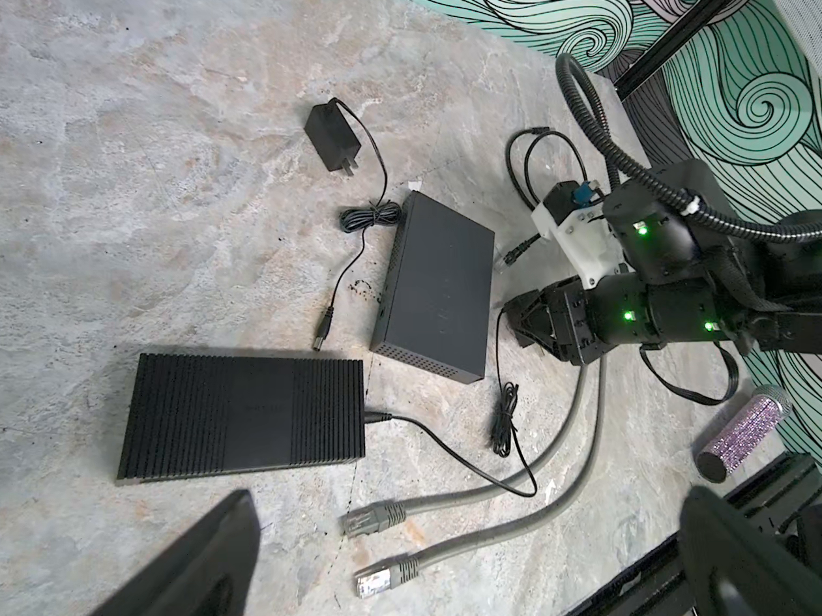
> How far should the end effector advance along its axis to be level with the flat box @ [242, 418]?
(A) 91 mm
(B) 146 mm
B
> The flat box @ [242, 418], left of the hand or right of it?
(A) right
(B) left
B
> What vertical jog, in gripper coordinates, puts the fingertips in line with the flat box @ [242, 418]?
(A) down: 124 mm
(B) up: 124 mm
A
